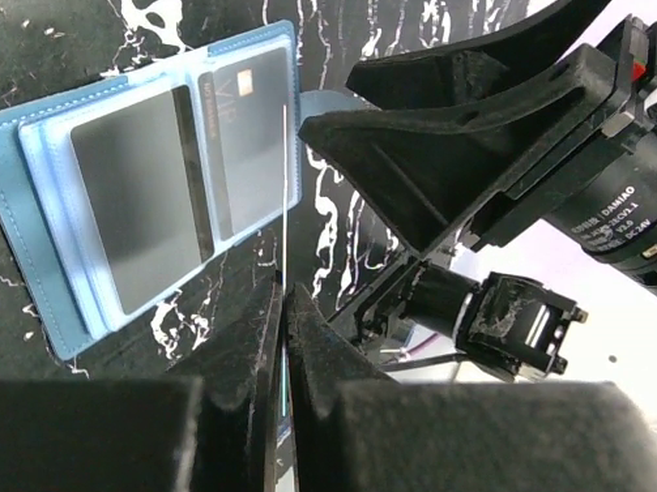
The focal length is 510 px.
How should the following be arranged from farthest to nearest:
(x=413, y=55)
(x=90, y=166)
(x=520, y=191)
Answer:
(x=413, y=55), (x=520, y=191), (x=90, y=166)

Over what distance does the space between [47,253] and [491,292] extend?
38.6 centimetres

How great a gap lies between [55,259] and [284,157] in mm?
129

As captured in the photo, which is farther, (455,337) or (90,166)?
(455,337)

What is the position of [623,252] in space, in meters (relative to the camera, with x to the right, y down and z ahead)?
(0.117, 0.002, 0.212)

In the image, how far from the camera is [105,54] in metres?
0.174

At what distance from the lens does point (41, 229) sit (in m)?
0.172

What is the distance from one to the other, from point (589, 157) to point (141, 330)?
0.200 meters

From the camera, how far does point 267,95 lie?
0.243 meters

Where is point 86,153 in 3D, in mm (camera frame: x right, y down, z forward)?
(-84, -32, 170)

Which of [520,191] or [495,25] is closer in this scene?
[520,191]

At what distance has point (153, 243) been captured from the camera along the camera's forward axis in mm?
210

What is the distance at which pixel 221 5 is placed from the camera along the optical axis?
0.211 m

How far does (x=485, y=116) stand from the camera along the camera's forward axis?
182 millimetres

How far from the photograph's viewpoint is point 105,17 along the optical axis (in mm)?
169

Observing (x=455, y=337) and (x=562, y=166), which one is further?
(x=455, y=337)

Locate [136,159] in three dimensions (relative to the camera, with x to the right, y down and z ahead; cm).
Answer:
(-7.3, -3.3, 18.8)

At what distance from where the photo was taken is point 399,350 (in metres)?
0.547

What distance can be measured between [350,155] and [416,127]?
3.6 centimetres

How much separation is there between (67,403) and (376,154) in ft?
0.641

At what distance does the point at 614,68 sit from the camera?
0.541ft

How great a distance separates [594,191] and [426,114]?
69 mm

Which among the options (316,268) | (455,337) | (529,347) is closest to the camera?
(316,268)
